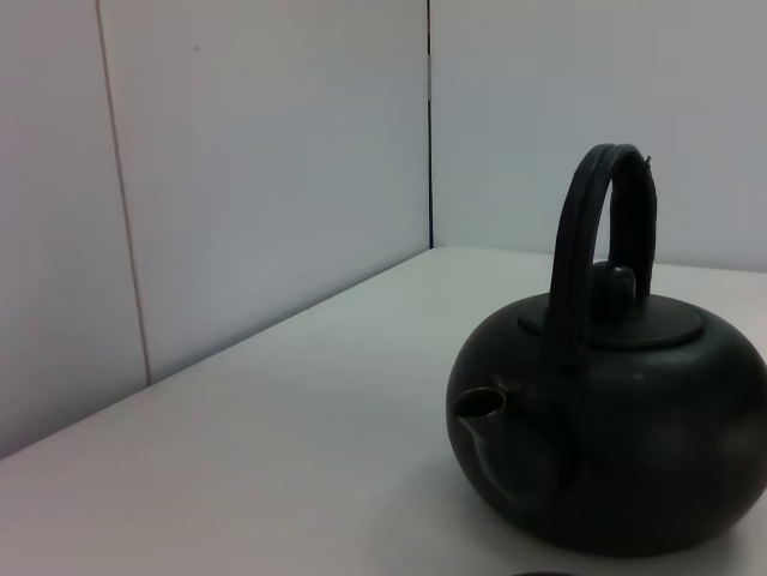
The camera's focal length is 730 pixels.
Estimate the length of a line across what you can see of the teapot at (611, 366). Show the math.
Actual size ≈ 12.0 cm
Edges: (456, 456), (707, 311)
Size in pixels = √((707 - 456)² + (456 - 311)²) = 290 px
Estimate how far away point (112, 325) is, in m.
0.468
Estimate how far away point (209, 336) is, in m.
0.542
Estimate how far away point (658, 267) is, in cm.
70.4
